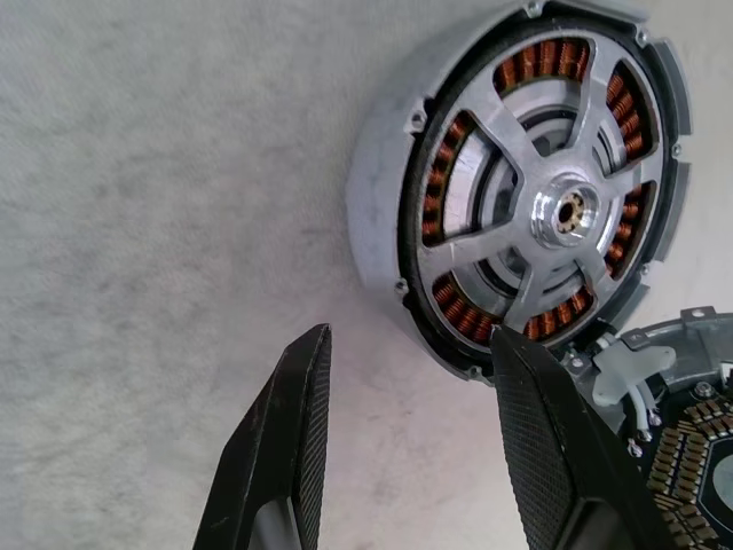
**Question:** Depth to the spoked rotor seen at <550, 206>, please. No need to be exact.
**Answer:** Roughly 11cm.

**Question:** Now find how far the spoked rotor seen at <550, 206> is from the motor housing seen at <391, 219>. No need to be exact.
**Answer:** Roughly 4cm.

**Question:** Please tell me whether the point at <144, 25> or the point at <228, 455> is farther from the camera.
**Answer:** The point at <144, 25>.

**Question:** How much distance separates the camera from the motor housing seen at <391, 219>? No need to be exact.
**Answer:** Roughly 11cm.

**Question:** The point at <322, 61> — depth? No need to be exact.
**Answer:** Roughly 12cm.

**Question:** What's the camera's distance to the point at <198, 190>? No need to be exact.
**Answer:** Roughly 11cm.

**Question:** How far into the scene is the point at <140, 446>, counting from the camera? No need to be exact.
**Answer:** Roughly 12cm.

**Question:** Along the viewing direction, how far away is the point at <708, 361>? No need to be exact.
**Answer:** Roughly 10cm.

